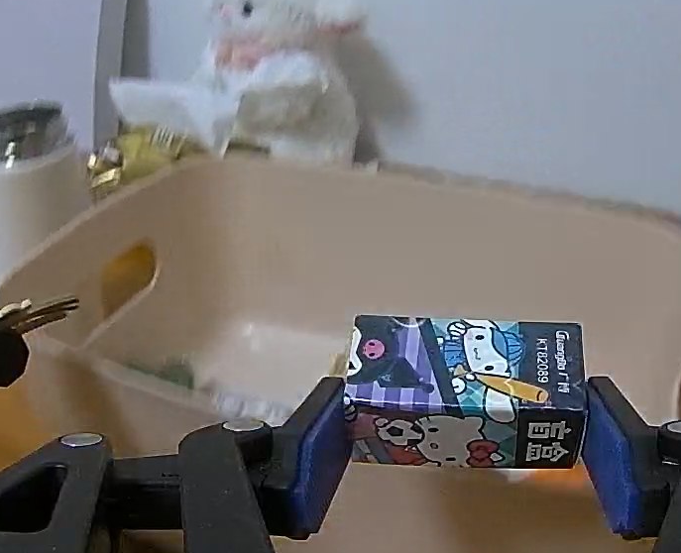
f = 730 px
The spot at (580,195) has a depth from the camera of 0.67 m.
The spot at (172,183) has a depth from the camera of 0.42 m.
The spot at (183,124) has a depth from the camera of 0.59 m.
